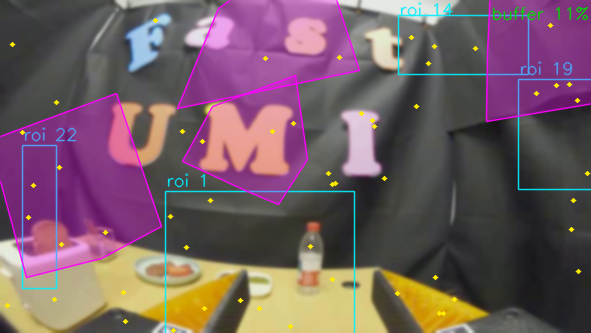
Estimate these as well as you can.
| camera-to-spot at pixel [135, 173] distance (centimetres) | 93.8 |
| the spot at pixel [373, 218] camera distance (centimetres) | 102.0 |
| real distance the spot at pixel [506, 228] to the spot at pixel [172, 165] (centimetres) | 129.9 |
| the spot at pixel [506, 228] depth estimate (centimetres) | 63.9 |
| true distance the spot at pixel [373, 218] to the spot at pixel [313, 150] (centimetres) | 40.9 |
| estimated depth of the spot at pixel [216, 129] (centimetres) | 101.5 |
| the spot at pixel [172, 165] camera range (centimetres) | 97.2 |
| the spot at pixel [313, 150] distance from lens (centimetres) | 103.5 |
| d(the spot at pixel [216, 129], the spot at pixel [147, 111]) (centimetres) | 35.3 |
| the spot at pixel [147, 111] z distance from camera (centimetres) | 98.2 |
